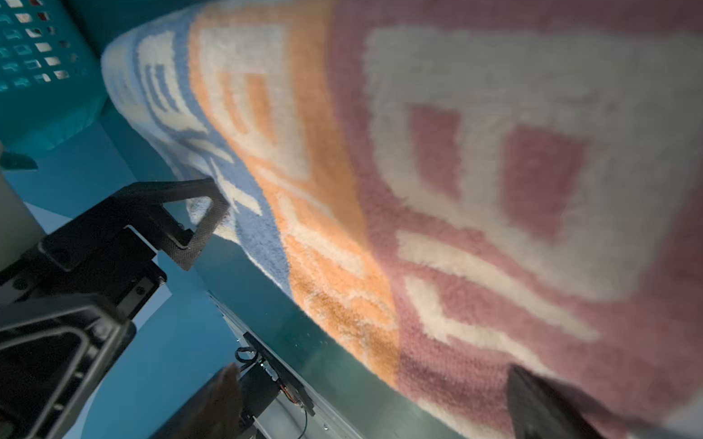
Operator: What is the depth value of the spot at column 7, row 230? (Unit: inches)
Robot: Maybe 6.6 inches.
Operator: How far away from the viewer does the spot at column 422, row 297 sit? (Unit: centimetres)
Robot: It's roughly 9.8 centimetres from the lens.
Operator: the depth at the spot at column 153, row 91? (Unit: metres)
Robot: 0.148 metres from the camera.
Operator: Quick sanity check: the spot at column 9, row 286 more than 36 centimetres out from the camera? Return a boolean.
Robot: false
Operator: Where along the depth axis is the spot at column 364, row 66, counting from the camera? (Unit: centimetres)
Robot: 6.2 centimetres.
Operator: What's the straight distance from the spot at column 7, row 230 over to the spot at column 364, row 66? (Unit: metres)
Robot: 0.214 metres
